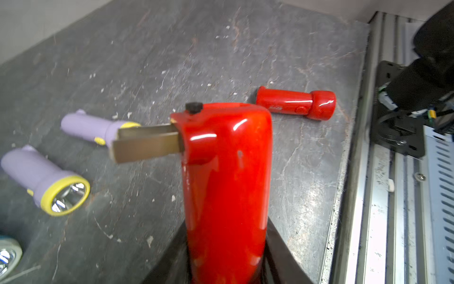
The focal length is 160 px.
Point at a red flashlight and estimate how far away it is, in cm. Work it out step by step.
Pixel: (314, 104)
Edges: (256, 100), (335, 106)
Size in pixels = sqrt((335 - 256)^2 + (106 - 100)^2) = 79 px
Actual size ≈ 12.1 cm
Depth = focal length * actual size / size in pixels = 160 * 12.1 / 79 = 24.5 cm
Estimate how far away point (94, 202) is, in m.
0.220
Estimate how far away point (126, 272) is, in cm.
18.5
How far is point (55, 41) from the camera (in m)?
0.394
